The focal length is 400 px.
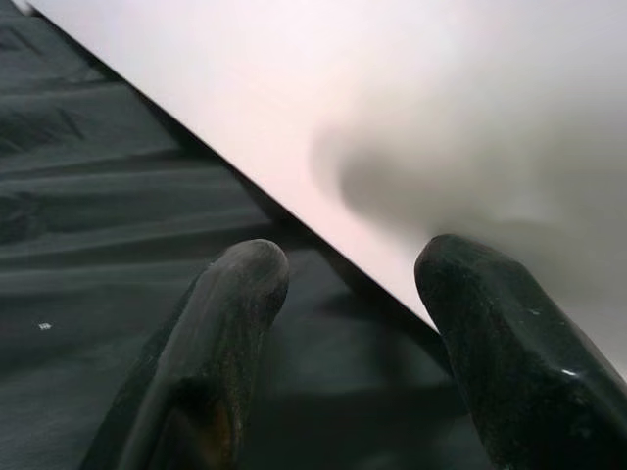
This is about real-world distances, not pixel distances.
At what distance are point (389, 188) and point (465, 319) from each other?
45 millimetres

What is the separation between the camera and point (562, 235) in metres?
0.079

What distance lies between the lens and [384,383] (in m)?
0.151

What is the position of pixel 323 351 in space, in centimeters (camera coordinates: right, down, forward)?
(0.3, 4.7, 15.8)

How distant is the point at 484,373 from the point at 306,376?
3.73 inches

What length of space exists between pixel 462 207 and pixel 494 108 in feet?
0.080

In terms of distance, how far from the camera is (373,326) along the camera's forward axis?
16.1 centimetres

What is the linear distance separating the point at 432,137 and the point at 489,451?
6.3 centimetres

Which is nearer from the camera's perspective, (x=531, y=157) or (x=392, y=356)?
(x=531, y=157)

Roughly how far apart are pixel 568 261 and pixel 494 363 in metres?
0.032

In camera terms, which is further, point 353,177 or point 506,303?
point 353,177

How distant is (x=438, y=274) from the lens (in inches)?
3.30

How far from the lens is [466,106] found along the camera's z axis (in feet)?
0.264

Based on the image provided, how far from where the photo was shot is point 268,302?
86 millimetres

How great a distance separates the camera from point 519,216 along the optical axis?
0.084 metres

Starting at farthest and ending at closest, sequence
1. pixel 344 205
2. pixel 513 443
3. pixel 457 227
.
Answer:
pixel 344 205 > pixel 457 227 > pixel 513 443

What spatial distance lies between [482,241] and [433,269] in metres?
0.017

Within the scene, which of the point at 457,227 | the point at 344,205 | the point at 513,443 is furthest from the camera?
the point at 344,205

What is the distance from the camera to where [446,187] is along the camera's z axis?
0.094 meters

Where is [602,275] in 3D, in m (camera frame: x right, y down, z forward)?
(0.055, 0.008, 0.077)

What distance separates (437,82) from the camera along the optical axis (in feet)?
0.271

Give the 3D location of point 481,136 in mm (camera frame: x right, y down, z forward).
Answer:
(33, -20, 81)

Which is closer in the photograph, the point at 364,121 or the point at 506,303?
the point at 506,303
